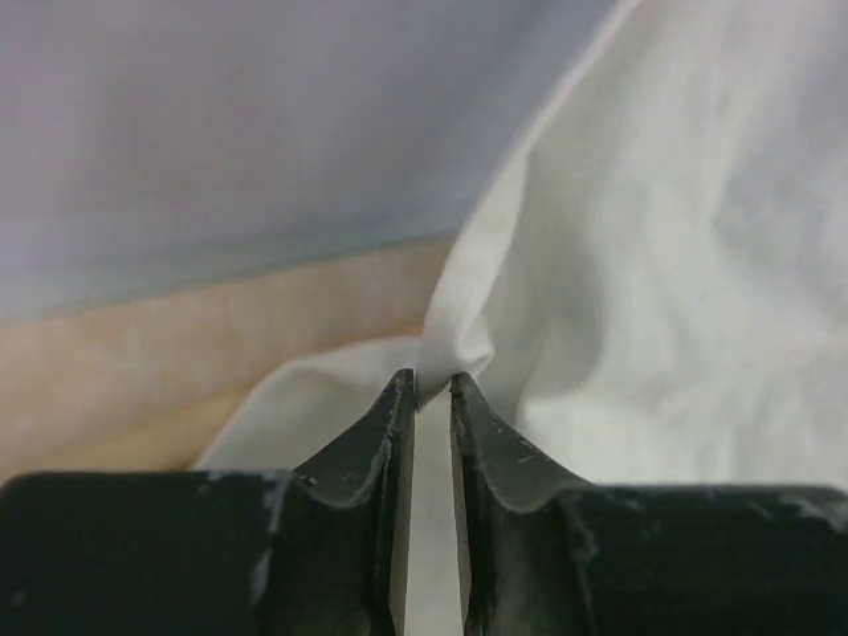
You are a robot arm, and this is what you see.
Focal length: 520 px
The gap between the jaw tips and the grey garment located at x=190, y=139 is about 15.5 centimeters.
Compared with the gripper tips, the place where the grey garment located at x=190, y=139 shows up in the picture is higher.
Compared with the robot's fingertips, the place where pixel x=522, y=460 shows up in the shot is lower.
